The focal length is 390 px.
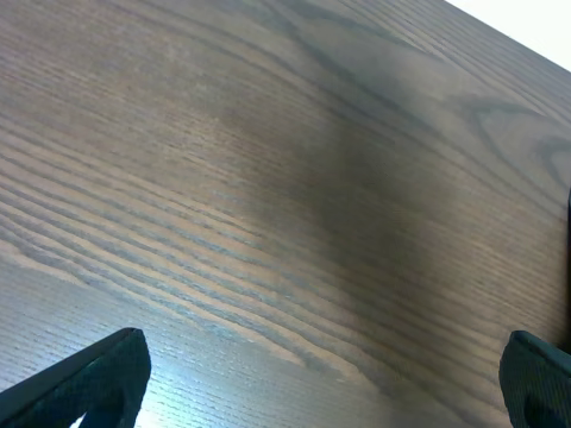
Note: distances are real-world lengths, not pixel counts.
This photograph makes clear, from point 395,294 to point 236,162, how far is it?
159 mm

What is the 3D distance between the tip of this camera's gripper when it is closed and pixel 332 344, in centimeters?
19.8

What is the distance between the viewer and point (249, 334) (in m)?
0.274

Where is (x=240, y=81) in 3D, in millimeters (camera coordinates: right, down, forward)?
(-34, -104, 306)

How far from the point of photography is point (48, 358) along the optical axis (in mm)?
253

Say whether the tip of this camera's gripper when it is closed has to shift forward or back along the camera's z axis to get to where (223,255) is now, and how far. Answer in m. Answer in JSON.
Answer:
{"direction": "forward", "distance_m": 0.186}

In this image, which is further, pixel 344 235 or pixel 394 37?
pixel 394 37

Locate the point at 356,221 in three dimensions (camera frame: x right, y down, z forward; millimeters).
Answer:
(56, 6, 301)

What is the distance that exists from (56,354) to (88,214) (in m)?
0.090

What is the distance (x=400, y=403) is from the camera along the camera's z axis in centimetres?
28.1

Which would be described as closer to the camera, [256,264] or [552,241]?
[256,264]

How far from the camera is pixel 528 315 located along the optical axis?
1.018ft

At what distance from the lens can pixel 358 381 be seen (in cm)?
27.9

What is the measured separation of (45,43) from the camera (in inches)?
11.35

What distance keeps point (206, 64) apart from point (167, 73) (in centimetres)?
3.0

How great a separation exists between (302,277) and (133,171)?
14.2 centimetres

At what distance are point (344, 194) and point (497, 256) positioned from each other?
5.73 inches

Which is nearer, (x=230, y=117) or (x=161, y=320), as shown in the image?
(x=161, y=320)

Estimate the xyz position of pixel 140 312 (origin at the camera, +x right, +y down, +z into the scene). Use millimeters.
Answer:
(-95, 65, 266)

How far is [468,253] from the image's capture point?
0.311m

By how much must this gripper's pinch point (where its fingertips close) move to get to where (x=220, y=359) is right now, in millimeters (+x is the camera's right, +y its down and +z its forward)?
(-52, 66, 173)

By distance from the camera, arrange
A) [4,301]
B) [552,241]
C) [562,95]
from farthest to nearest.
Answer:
[562,95]
[552,241]
[4,301]

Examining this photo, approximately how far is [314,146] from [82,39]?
18.5 cm

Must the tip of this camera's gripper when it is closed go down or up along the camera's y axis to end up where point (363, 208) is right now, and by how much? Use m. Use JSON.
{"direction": "up", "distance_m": 0.038}

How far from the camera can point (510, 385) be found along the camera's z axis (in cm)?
8.6

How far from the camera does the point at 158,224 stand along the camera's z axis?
0.278 m

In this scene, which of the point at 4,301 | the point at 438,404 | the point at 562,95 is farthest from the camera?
the point at 562,95
